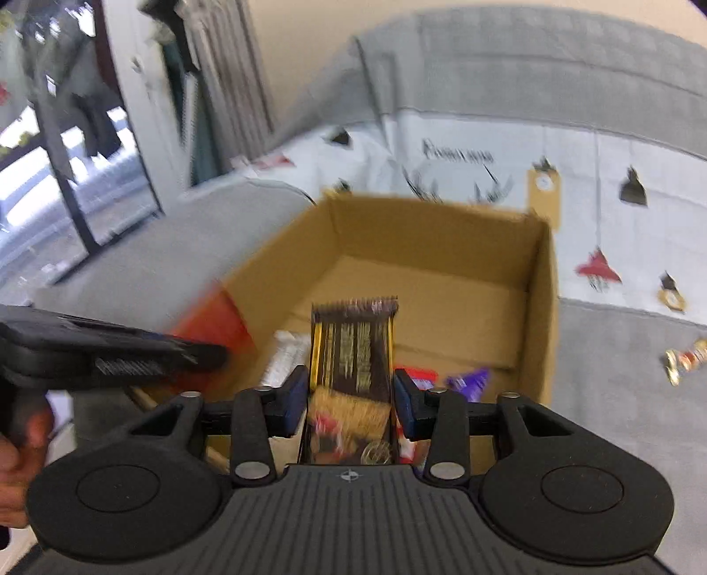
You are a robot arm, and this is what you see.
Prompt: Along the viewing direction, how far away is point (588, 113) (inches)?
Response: Depth: 15.1 in.

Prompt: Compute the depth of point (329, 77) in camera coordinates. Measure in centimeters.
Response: Approximately 59.4 cm.

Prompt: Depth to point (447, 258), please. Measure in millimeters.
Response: I'd say 395 mm.

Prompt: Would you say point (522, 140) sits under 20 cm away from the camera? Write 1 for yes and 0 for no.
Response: 0

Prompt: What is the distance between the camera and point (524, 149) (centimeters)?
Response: Roughly 46.2 cm from the viewpoint.

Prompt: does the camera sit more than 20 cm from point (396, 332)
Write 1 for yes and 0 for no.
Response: 1

